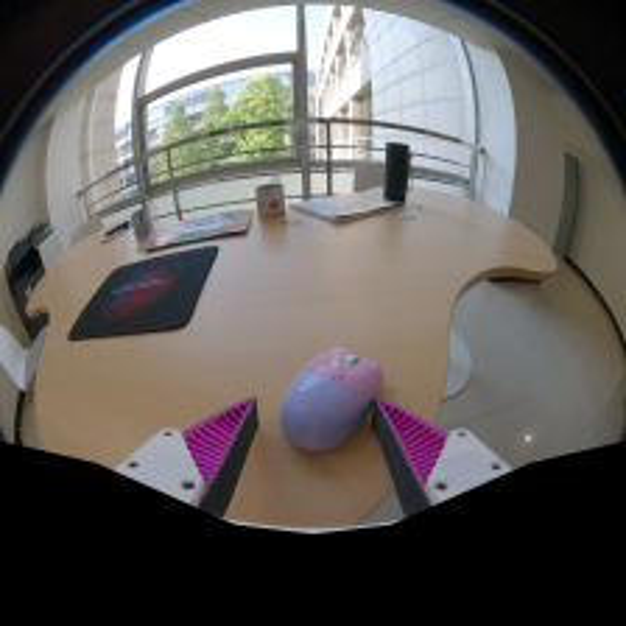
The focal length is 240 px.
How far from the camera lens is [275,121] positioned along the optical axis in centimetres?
137.5

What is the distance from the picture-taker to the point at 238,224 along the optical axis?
0.55m

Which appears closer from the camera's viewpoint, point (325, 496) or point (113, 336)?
point (325, 496)

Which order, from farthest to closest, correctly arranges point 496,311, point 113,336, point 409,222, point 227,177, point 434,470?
point 227,177
point 496,311
point 409,222
point 113,336
point 434,470

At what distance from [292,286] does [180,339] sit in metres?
0.17

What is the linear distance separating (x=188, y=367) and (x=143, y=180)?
92.08 inches

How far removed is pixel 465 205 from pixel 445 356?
36.25 inches

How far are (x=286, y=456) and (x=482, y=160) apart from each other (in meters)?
2.44

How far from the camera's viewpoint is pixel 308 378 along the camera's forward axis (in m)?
0.18

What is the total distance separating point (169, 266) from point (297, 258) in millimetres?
257

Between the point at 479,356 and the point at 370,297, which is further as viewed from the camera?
the point at 479,356

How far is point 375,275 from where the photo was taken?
0.36 m

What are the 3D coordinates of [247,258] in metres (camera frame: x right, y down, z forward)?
(-0.118, -0.096, 0.419)

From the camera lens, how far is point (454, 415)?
938 mm

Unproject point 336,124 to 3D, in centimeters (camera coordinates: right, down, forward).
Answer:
(17.5, -140.9, 142.4)

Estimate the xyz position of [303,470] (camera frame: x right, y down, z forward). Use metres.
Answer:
(-0.008, 0.120, 0.157)

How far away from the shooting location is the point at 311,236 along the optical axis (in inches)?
19.22

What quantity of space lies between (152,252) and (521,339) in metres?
2.08

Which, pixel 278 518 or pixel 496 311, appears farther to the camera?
pixel 496 311

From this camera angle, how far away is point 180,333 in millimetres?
275

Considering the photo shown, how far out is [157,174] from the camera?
1.61 metres

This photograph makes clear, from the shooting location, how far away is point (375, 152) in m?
1.59

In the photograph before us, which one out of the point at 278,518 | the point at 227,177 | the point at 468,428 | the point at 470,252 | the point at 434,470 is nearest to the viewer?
the point at 434,470
